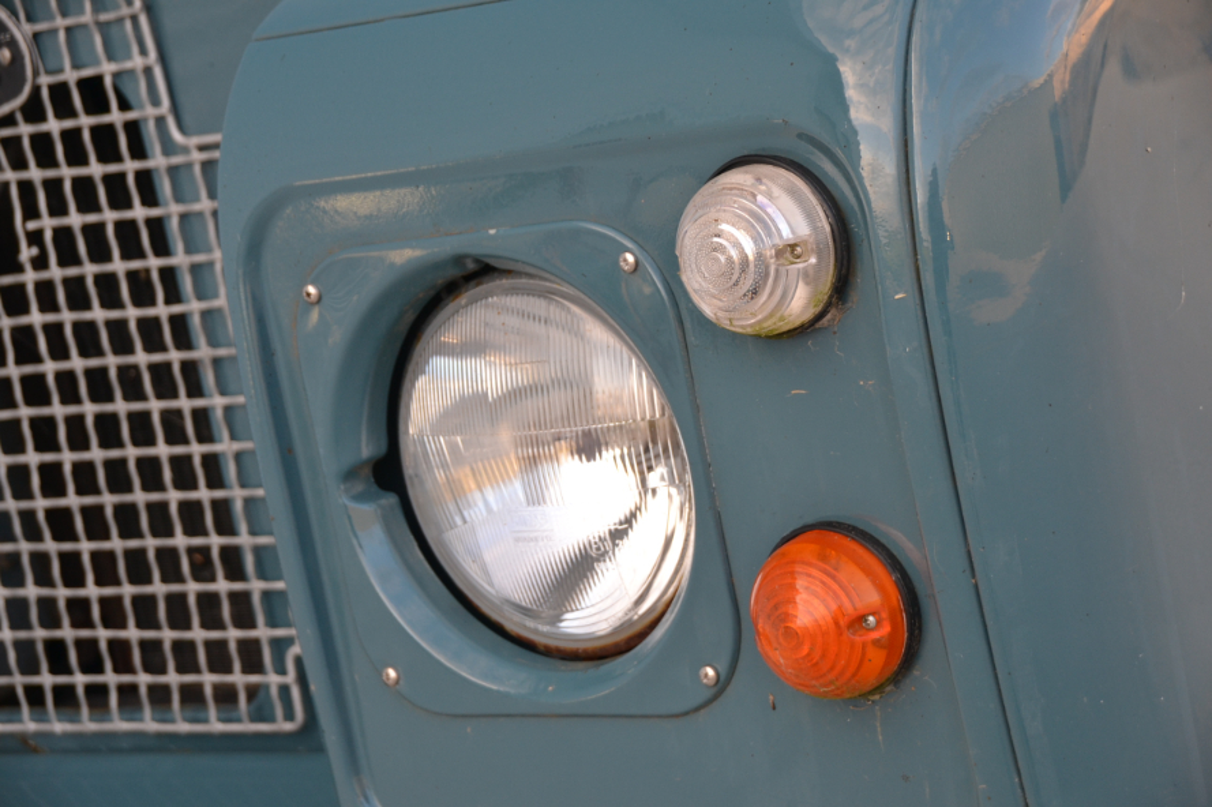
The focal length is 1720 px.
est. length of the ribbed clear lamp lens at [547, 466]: 17.6cm
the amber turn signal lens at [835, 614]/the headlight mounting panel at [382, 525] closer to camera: the amber turn signal lens
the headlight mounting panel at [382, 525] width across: 23.3cm
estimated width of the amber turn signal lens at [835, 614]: 7.0cm
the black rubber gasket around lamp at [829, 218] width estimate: 6.4cm
